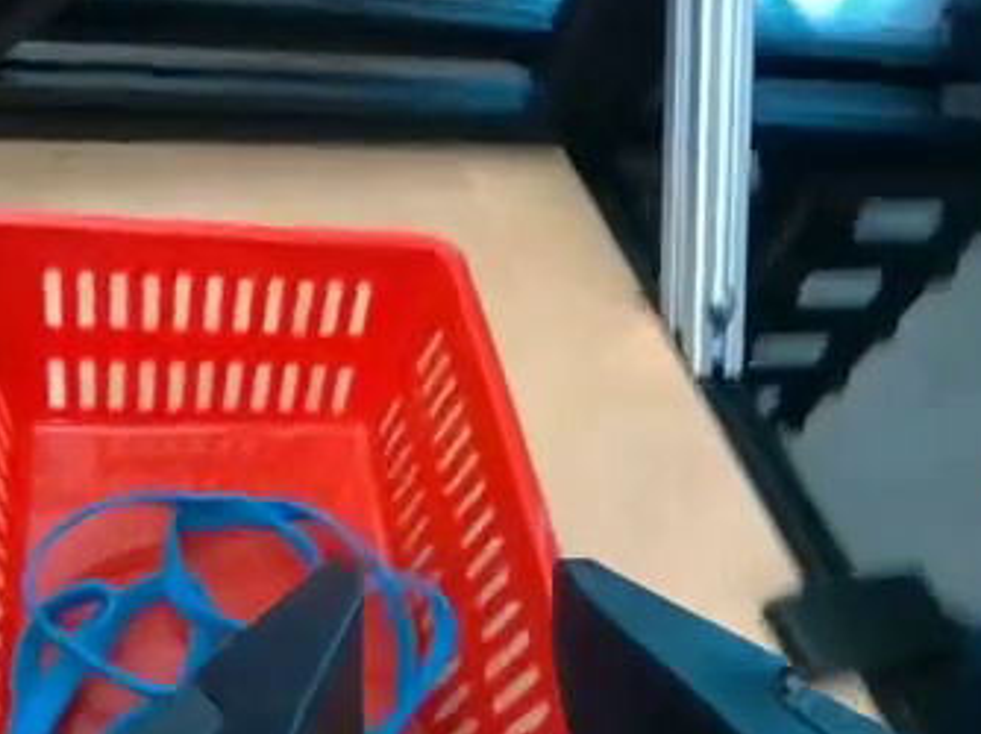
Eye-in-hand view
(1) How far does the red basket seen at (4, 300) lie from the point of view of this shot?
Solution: Roughly 0.206 m
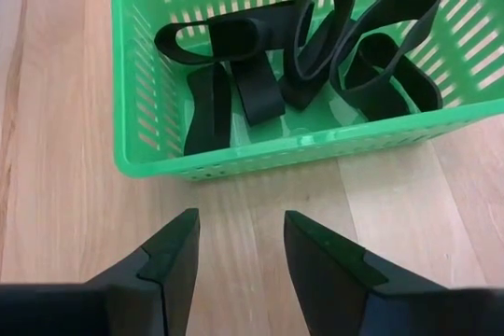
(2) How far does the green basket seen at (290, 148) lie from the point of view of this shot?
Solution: Roughly 0.100 m
